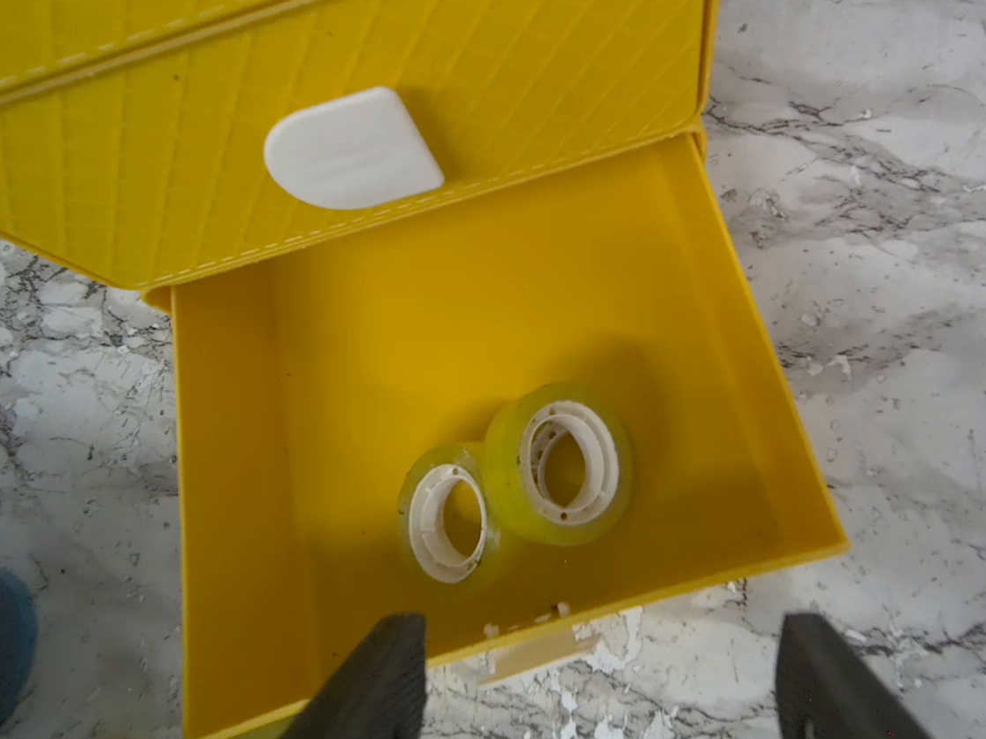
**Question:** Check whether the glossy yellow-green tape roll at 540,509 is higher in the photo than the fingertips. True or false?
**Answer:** True.

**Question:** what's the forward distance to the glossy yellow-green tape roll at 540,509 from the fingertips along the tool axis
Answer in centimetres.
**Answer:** Close to 7.5 cm.

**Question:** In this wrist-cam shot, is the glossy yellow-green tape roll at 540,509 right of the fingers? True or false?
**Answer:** false

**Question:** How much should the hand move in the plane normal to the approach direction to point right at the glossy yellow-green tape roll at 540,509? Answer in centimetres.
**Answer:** Go 1.4 cm left and 4.2 cm down.

